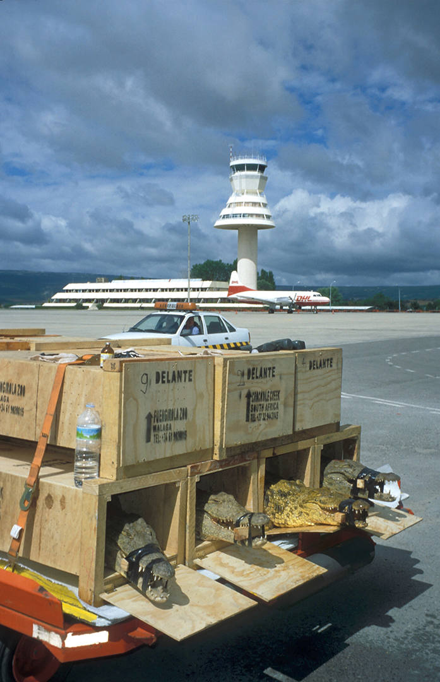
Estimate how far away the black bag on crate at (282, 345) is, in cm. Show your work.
Endpoints: (253, 349), (305, 346)
Real span ≈ 38.8 cm
Apparent span = √((305 − 253)² + (349 − 346)²) = 52 px
Focal length ≈ 670 px
Depth = focal length × real span / apparent span = 670 × 38.8 / 52 = 499.9 cm
